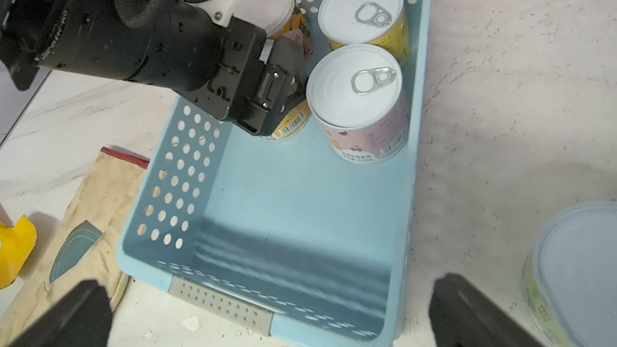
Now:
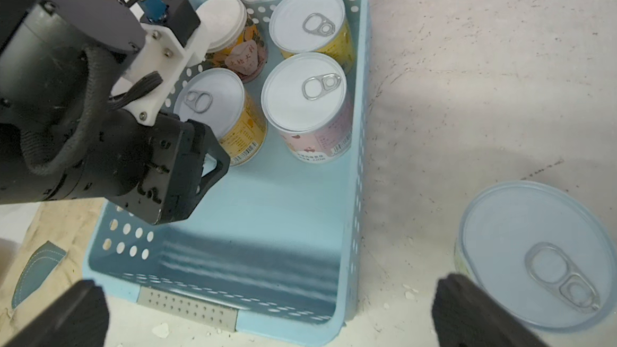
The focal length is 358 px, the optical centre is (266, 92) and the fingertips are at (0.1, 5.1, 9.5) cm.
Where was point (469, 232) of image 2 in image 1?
[548, 256]
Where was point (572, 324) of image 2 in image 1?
out of view
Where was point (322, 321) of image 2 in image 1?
[366, 337]
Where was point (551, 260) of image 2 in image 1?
out of view
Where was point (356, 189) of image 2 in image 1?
[411, 195]
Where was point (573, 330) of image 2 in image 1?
out of view
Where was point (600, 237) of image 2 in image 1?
out of view
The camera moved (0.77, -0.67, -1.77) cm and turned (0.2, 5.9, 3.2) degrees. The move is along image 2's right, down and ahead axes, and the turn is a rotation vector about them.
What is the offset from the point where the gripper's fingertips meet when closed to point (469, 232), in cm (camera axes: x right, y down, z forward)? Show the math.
In image 1: (548, 256)
Lens distortion: small
With the camera's turn undone = (548, 256) rotated by (-0.2, -5.9, -3.2) degrees = (501, 232)
Disparity in x = 501 − 469 = 32 px
Pixels from centre = 501 − 266 = 235 px
Depth = (focal length × move right − pixels from centre × move ahead) / disparity = (358 × 0.77 − 235 × (-1.77)) / 32 = (275.66 − (-415.95)) / 32 = 691.61 / 32 = 21.6 cm
Right of the camera ≈ 12.3 cm
Down from the camera ≈ 7.9 cm
From the fingertips = (right, down, depth) − fingertips = (12.3, 7.9, 21.6) − (0.1, 5.1, 9.5) = (12.2, 2.8, 12.1) cm
Is that point where the fingertips would close? no
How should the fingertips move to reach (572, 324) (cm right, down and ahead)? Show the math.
In image 1: out of view, so can't triangulate
Estimated depth ≈ 18.2 cm
Right of the camera ≈ 15.6 cm
Down from the camera ≈ 11.1 cm
From the fingertips = (right, down, depth) − fingertips = (15.6, 11.1, 18.2) − (0.1, 5.1, 9.5) = (15.5, 6.0, 8.7) cm
Is that point where the fingertips would close? no
